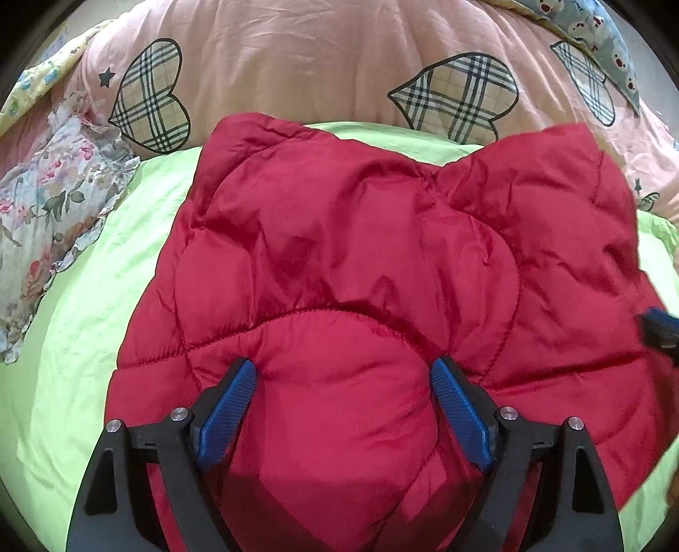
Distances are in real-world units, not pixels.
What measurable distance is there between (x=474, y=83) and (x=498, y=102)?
0.057m

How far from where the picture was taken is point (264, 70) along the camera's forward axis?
0.957ft

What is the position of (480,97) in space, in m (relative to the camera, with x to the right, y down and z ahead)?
(0.231, -0.321, 0.311)

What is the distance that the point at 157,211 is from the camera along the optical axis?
0.324 m

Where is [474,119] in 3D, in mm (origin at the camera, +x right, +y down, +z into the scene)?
(228, -292, 344)

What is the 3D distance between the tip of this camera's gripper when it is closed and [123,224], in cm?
44.2

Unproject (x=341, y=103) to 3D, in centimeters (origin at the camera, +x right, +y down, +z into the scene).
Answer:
(-0.3, -29.5, 34.6)

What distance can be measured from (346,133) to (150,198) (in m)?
0.346

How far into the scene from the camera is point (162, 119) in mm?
334

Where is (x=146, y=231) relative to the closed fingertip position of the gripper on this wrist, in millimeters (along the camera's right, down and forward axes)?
(-296, -120, 178)

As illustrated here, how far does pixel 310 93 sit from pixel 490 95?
30.5 cm

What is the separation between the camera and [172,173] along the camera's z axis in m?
0.357

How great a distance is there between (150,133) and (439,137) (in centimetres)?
55.8

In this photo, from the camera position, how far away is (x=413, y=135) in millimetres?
377

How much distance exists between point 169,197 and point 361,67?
363 millimetres

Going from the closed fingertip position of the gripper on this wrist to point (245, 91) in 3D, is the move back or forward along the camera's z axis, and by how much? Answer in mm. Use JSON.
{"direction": "forward", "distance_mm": 187}

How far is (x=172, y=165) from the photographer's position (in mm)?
367

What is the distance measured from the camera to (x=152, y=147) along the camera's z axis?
379 mm

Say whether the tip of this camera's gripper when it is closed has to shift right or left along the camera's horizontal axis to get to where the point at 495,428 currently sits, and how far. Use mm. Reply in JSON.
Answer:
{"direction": "right", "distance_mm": 47}

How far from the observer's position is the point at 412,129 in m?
0.381

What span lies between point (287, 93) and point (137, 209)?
1.033 feet

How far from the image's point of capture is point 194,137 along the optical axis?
0.377 m
